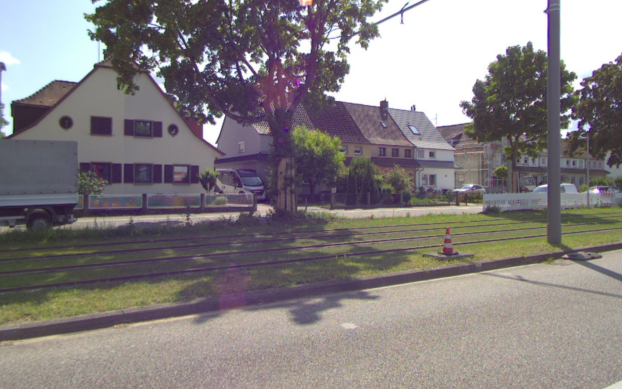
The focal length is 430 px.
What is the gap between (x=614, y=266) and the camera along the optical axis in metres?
8.66

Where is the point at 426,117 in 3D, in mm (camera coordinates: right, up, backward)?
(14155, 9136, -54703)

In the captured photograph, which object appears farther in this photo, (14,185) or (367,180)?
(367,180)

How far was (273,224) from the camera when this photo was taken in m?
15.1

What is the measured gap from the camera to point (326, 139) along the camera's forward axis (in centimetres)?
3487

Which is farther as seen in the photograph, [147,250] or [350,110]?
[350,110]

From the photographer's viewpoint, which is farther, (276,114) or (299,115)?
(299,115)

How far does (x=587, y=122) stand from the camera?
41069 millimetres

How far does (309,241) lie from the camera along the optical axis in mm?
10925

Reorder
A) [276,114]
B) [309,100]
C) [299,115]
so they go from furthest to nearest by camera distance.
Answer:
[299,115], [309,100], [276,114]

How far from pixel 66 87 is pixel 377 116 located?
32.4m

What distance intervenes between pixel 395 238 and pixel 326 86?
9193 millimetres

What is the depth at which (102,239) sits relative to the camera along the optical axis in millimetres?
10919

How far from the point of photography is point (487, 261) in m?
8.82

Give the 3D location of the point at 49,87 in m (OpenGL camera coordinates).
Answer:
(-17.21, 6.76, -26.90)

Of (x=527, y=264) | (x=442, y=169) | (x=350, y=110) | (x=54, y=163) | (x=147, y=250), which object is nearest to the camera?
(x=527, y=264)

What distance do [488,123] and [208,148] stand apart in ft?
59.2

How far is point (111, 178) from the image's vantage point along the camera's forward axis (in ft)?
86.3

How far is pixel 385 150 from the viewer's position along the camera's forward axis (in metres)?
46.1

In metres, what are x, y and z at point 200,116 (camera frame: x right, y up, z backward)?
(-5.80, 3.96, -22.27)

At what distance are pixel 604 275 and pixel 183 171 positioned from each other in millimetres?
26097

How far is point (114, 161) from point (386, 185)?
62.4 feet

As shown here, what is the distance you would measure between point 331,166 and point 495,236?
74.7 ft
